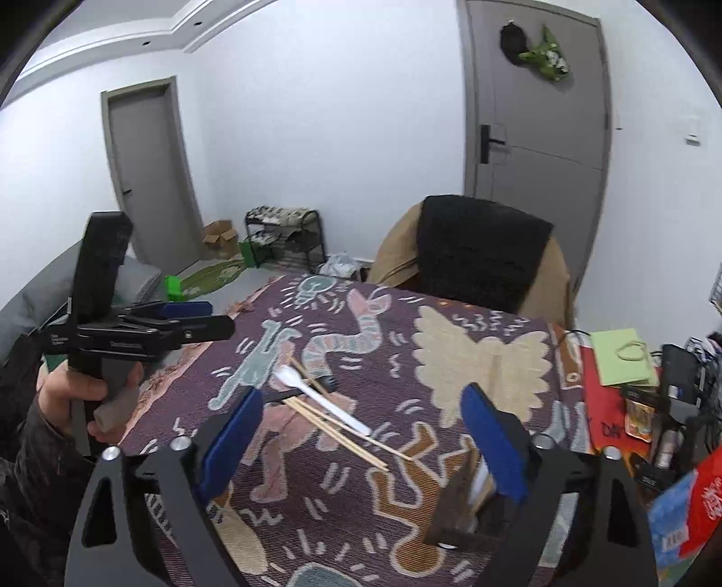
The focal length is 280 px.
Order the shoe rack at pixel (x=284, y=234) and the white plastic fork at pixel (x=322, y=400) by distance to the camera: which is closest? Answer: The white plastic fork.
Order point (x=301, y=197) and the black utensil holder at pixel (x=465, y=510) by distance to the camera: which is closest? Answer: The black utensil holder at pixel (x=465, y=510).
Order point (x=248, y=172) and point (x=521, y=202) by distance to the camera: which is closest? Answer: Point (x=521, y=202).
